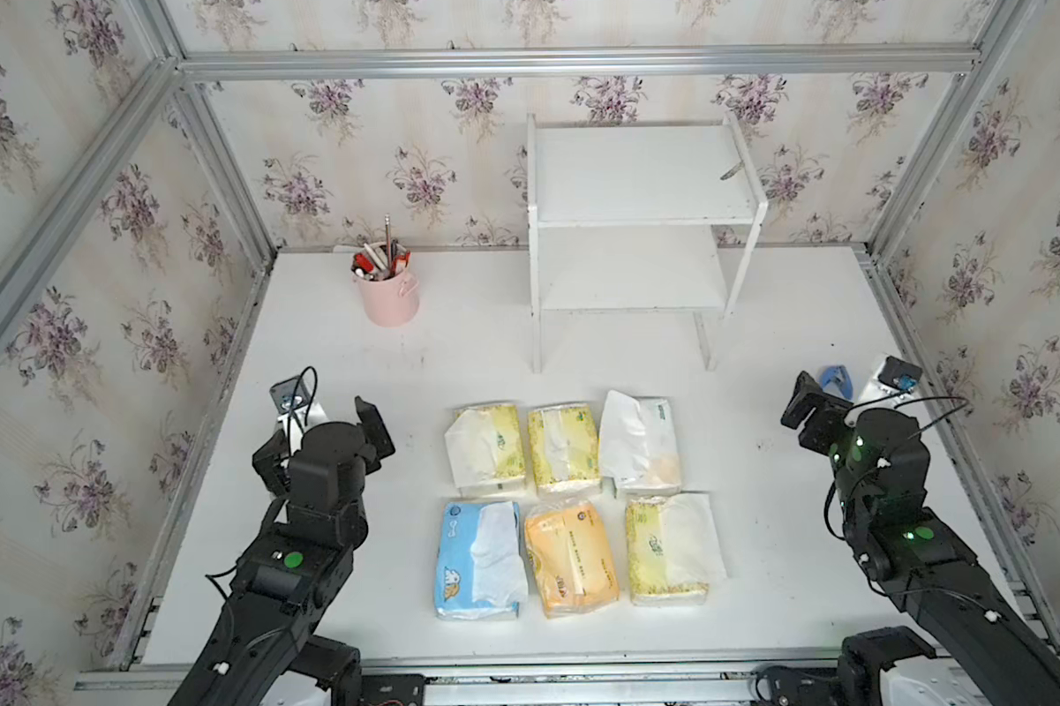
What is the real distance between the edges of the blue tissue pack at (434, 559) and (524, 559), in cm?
11.4
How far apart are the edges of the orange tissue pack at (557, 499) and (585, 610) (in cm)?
14.1
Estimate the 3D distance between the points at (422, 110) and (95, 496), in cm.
70.7
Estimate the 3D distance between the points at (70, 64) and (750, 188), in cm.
83.7
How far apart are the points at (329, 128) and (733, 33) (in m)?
0.658
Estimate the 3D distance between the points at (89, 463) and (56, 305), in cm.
20.2
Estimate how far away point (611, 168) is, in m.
0.855
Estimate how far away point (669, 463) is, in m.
0.899
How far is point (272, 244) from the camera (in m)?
1.239
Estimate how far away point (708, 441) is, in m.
0.959
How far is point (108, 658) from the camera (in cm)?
81.5
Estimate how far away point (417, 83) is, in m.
1.014
